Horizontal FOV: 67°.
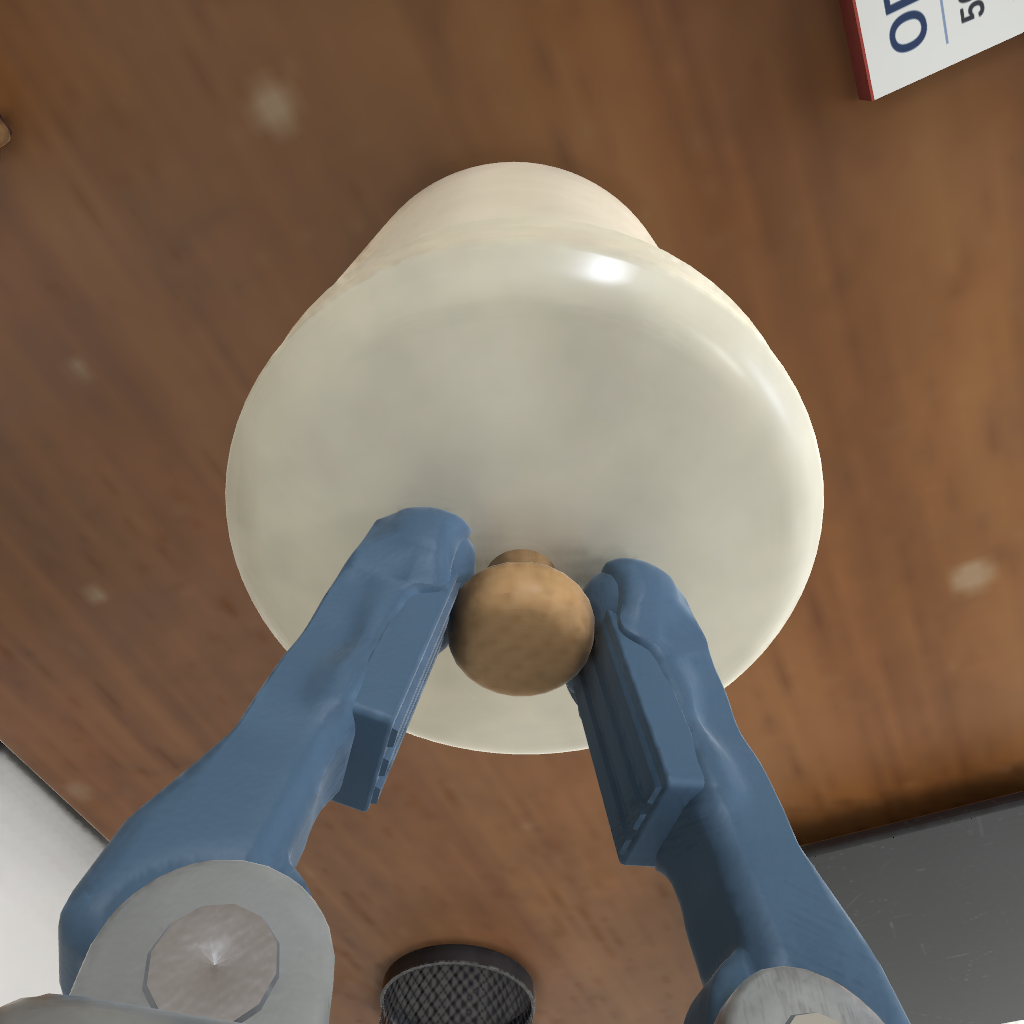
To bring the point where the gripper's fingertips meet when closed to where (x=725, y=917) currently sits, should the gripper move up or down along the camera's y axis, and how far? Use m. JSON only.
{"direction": "down", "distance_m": 0.029}

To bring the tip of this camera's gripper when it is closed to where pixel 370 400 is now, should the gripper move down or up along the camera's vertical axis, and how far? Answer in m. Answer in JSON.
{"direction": "up", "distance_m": 0.029}

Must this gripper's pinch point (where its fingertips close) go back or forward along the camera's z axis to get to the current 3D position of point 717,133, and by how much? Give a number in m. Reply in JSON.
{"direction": "forward", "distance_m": 0.085}

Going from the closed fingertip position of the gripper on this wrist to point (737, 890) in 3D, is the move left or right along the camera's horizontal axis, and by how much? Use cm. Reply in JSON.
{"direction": "right", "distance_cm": 2.2}

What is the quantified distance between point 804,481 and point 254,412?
8.5 cm

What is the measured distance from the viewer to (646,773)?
0.297 feet

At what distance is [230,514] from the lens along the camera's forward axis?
12.8 cm

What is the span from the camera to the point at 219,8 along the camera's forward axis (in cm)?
19.5

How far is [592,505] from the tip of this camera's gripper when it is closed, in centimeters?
1.9

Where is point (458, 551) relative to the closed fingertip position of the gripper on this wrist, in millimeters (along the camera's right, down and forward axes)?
(-9, -7, -13)

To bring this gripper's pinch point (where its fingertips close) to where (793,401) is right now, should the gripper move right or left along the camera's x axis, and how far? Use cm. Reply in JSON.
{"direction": "right", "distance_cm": 4.1}

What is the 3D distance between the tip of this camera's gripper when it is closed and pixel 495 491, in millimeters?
18

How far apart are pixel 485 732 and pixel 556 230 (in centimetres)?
8.9

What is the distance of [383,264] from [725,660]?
0.284 feet

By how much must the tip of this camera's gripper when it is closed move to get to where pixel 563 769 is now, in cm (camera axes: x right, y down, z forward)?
(2.1, 9.7, 20.9)

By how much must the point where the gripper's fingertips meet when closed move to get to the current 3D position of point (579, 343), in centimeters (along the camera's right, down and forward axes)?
(0.8, -3.6, -1.5)

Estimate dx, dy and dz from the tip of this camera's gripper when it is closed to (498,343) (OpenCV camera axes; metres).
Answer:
(-0.003, -0.036, -0.015)

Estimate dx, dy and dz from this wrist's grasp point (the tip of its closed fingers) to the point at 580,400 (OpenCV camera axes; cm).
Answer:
(0.9, -2.9, -1.2)

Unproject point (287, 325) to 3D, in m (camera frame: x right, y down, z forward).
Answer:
(-0.068, -0.057, 0.236)

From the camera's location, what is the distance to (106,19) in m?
0.197
